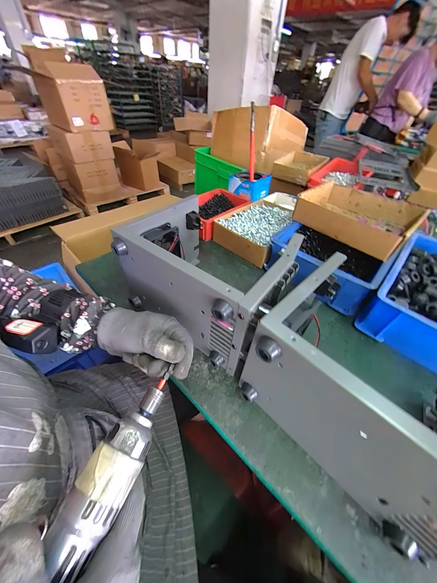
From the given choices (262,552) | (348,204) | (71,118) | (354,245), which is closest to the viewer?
(354,245)

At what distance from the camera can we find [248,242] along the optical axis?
483mm

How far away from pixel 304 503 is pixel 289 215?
554 millimetres

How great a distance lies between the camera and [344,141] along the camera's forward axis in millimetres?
778

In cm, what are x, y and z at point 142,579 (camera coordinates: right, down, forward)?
(-10.1, 38.5, 28.9)

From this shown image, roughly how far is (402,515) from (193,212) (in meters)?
0.464

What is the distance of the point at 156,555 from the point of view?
1.026 feet

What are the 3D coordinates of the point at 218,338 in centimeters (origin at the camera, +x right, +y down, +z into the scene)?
(0.0, 6.2, 28.5)

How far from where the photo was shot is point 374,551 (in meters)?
0.207

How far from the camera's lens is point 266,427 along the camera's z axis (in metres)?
0.274

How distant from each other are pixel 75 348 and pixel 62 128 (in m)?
2.602

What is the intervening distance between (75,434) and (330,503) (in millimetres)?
313

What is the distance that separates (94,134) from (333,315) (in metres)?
2.570

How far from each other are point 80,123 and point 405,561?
282.1cm

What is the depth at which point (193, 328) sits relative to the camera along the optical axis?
0.312 m

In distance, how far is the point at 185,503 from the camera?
1.179ft

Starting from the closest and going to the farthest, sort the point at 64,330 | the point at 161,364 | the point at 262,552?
the point at 161,364, the point at 64,330, the point at 262,552

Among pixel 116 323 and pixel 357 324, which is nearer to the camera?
pixel 116 323

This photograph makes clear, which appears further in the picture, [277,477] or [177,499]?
[177,499]

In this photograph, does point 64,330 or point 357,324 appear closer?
point 64,330

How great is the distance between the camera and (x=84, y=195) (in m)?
2.167

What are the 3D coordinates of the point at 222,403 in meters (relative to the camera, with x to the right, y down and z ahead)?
(0.006, 0.150, 0.290)

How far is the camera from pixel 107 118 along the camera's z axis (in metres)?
2.055
